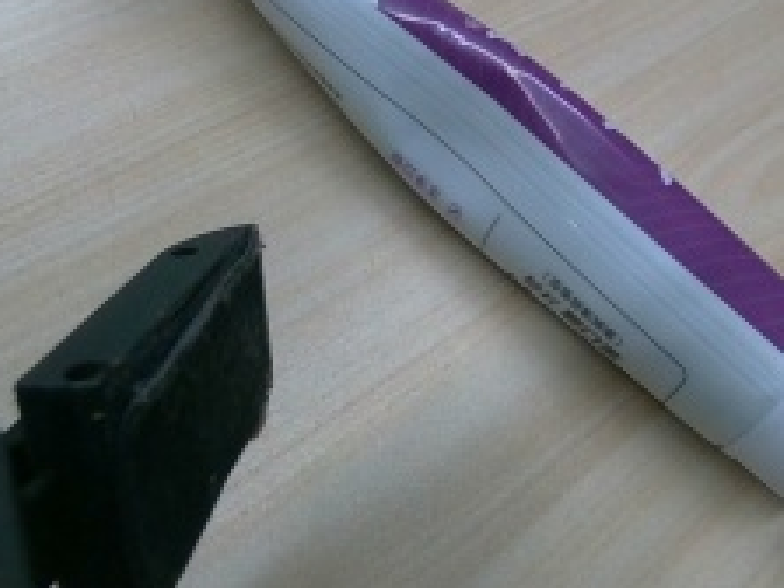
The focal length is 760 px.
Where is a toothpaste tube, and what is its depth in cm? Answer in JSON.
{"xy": [533, 176], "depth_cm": 13.7}
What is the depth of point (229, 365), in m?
0.084
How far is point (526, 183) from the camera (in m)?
0.137
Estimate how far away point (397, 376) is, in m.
0.141
